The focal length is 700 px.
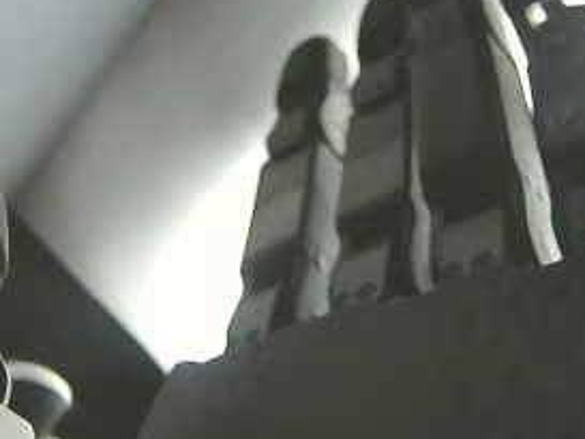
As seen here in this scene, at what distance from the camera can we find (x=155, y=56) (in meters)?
0.413

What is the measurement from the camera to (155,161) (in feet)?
1.500

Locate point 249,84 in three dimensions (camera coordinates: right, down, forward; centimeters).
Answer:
(-2.4, -7.7, 39.8)

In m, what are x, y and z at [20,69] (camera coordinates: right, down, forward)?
(-0.128, -0.071, 0.336)

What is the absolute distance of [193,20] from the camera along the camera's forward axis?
1.278 feet

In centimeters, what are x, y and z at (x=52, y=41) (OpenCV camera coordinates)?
(-11.3, -8.4, 33.5)

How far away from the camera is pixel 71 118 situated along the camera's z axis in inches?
18.02

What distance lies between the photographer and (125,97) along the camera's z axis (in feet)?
1.440

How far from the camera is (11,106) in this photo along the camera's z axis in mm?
365

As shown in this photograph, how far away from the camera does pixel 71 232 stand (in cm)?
52.8

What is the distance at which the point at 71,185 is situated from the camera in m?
0.501

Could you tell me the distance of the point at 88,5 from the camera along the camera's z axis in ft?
1.087
